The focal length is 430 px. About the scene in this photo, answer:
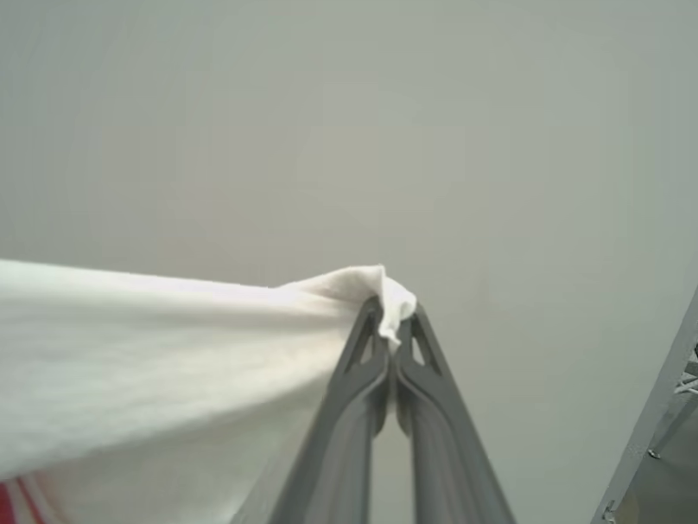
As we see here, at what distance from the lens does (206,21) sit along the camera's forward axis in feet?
1.127

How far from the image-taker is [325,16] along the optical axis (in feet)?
1.108

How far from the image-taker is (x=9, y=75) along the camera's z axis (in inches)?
14.27

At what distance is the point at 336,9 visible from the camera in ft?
1.102

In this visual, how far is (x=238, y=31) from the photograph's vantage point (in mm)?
344

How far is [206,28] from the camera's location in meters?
0.345

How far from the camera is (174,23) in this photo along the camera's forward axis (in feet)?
1.132

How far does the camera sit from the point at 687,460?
1306 mm
